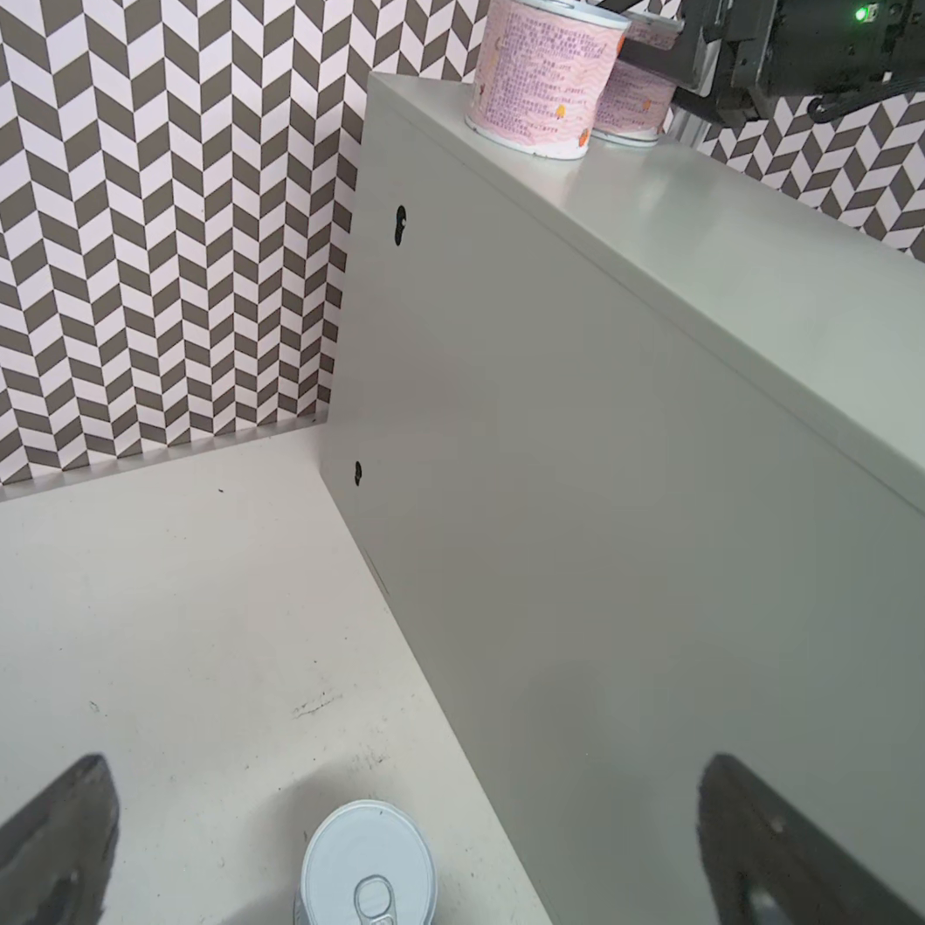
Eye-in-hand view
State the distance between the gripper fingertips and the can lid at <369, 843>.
28.4 centimetres.
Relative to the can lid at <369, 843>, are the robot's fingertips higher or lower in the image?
Higher.
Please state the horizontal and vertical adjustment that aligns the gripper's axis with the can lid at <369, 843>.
Left by 1.2 centimetres and down by 24.6 centimetres.
